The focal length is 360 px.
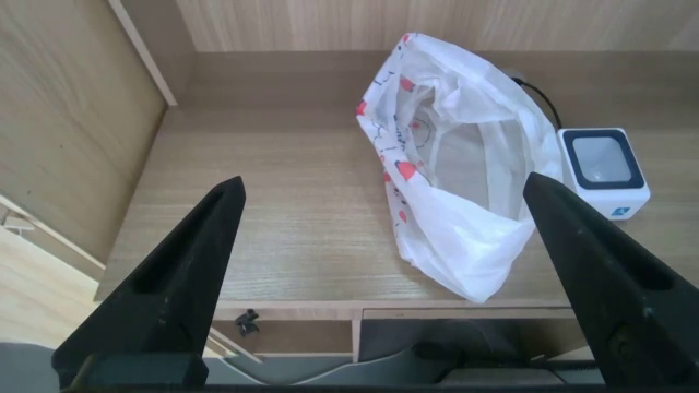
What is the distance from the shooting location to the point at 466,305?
436 mm

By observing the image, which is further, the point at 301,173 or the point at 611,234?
the point at 301,173

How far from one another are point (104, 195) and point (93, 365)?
49.2 centimetres

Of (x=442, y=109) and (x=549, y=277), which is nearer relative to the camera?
(x=549, y=277)

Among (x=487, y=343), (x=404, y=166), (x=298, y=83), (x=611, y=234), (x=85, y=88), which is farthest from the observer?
(x=487, y=343)

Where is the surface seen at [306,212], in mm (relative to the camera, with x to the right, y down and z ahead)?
(-60, 11, 482)

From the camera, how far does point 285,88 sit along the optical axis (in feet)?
2.01

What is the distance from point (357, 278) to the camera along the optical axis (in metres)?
0.43

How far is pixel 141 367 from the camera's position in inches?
2.47

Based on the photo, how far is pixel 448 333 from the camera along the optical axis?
1091 mm

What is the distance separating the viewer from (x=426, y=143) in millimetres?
542

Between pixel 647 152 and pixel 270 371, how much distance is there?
100.0cm

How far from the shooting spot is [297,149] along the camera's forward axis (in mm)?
541

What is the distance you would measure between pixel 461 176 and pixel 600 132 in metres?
0.19

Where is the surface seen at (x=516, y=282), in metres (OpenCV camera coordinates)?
(0.198, 0.094, 0.437)

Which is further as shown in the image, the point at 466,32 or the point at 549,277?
the point at 466,32

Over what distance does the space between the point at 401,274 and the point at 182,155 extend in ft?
1.18

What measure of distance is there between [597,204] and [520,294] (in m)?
0.15

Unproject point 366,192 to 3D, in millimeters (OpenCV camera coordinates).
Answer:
(21, -16, 501)

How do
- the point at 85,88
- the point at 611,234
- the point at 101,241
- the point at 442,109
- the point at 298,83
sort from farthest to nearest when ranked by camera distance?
the point at 298,83 → the point at 442,109 → the point at 101,241 → the point at 85,88 → the point at 611,234

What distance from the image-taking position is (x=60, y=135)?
397 millimetres

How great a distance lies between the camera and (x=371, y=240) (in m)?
0.46

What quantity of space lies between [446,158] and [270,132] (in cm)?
26.9
